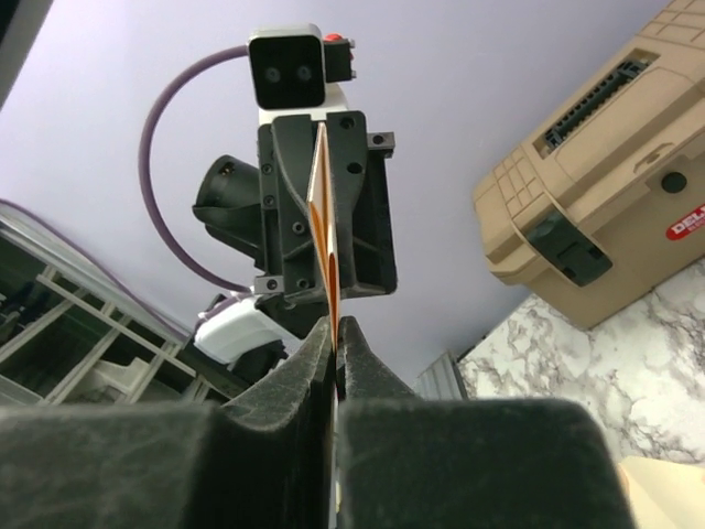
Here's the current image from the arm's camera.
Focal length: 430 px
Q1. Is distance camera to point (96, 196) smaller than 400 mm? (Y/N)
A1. N

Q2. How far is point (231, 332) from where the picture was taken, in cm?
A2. Approximately 48 cm.

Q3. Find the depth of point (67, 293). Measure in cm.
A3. 256 cm, roughly.

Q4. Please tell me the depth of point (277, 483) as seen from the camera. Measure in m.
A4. I'd estimate 0.06 m.

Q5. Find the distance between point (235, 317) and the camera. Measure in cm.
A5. That's 46 cm.

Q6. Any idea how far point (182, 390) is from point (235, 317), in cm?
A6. Estimated: 291 cm.

